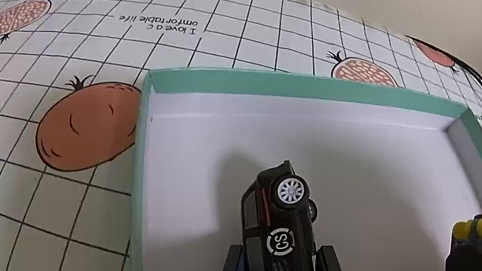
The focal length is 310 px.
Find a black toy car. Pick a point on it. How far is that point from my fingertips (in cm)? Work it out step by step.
Where the fingertips would meet: at (277, 256), depth ~ 13.1 cm
Black toy car: at (278, 211), depth ~ 10.9 cm
Ahead = object depth - fingertip depth = 10.9 - 13.1 = -2.2 cm
Right of the fingertips ~ 0.0 cm
Down from the fingertips ~ -2.3 cm
Straight-line distance = sqrt(ahead**2 + right**2 + down**2) = sqrt((-2.2)**2 + 0.0**2 + (-2.3)**2) = 3.2 cm
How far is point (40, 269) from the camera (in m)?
0.10
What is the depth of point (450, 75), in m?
0.29
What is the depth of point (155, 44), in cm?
19.3
